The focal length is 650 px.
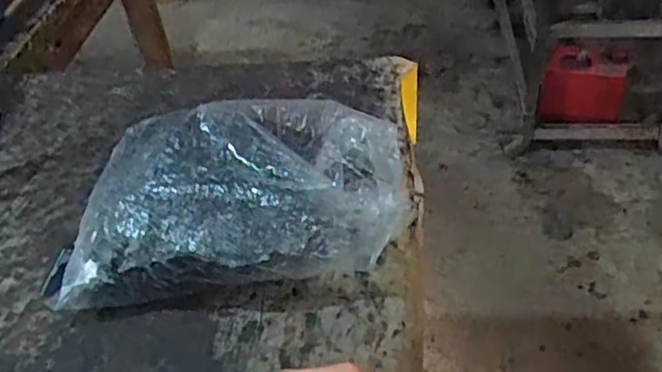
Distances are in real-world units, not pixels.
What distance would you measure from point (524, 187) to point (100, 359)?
57.94 inches

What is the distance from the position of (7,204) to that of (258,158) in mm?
305

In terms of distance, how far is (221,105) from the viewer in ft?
1.81

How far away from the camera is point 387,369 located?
1.586 feet

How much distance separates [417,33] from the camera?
2209 mm

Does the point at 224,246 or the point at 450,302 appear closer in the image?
the point at 224,246

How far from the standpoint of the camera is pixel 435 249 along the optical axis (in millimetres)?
1578

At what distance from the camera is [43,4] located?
1.04 metres

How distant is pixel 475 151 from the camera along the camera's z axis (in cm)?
190.1

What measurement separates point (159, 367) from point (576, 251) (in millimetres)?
1327

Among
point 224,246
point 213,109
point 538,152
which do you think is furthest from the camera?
point 538,152

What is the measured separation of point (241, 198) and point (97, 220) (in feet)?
0.42

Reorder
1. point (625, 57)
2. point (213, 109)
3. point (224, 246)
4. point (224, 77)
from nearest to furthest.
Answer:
1. point (224, 246)
2. point (213, 109)
3. point (224, 77)
4. point (625, 57)

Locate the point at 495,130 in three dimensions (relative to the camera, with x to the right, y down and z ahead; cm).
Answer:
(49.1, -16.7, 193.4)

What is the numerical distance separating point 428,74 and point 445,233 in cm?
77.4

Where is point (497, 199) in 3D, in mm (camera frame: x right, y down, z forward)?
(456, 38, 1768)

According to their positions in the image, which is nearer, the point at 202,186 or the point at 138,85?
the point at 202,186

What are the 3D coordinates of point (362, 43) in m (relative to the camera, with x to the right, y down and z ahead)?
(0.113, -0.510, 2.312)

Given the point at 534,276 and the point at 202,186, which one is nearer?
the point at 202,186

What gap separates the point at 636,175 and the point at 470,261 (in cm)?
64.2

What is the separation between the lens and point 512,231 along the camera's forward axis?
167.4 centimetres

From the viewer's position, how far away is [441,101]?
2.05m

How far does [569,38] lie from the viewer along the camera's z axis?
66.65 inches
